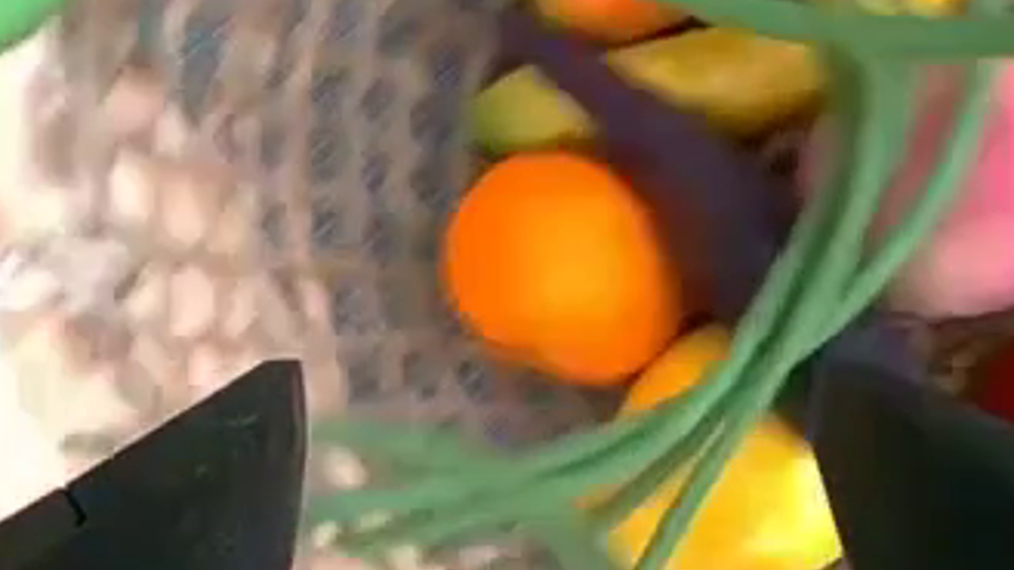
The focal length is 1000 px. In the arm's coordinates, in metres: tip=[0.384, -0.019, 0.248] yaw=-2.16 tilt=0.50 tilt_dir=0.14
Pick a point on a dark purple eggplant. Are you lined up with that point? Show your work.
Dark purple eggplant: at (688, 177)
Spot straight below the gripper: (736, 296)
Offset right in the picture ≈ -0.014 m
Offset up in the picture ≈ 0.033 m
Picture right, in the arm's axes = (cos(yaw), sin(yaw)) = (cos(-2.16), sin(-2.16)) = (-0.556, -0.831)
Picture up, in the arm's axes = (-sin(yaw), cos(yaw)) = (0.831, -0.556)
Move = offset right × picture right + offset up × picture up = -0.014 × (-0.556, -0.831) + 0.033 × (0.831, -0.556) = (0.035, -0.007) m
New position = tip + move = (0.384, -0.019) + (0.035, -0.007) = (0.419, -0.026) m
Length of the move = √(0.035² + (-0.007)²) = 0.036 m
Lined up (within 0.02 m)? 0.036 ≥ 0.02, so no
